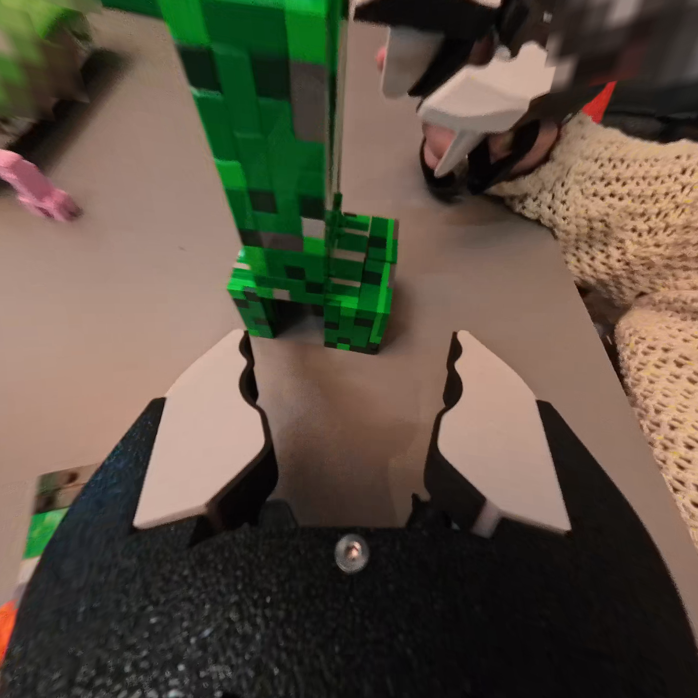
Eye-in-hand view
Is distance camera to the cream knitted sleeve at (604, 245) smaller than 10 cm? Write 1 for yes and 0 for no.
0
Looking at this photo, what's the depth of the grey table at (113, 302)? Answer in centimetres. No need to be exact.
19
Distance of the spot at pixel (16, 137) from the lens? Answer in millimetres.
225
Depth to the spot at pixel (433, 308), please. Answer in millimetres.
205
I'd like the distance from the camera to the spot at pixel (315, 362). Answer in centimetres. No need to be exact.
18
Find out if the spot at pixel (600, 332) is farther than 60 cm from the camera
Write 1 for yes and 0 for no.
0
